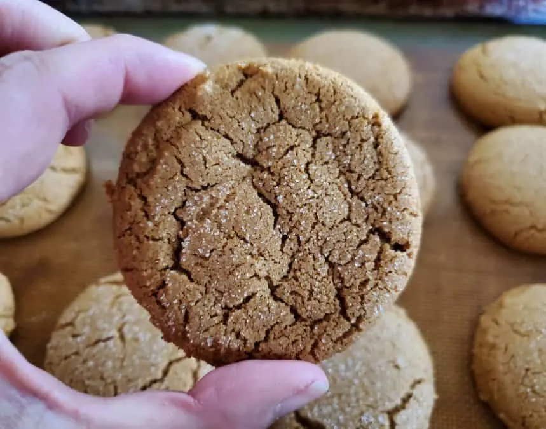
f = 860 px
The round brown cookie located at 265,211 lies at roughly 210 mm from the camera.
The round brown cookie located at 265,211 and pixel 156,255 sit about 29 mm from each other.
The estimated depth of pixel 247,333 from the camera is 207 mm.
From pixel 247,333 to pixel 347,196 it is 41 mm.
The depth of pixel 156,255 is 210 mm.
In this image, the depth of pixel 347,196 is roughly 209 mm.
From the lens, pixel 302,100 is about 211 mm away.
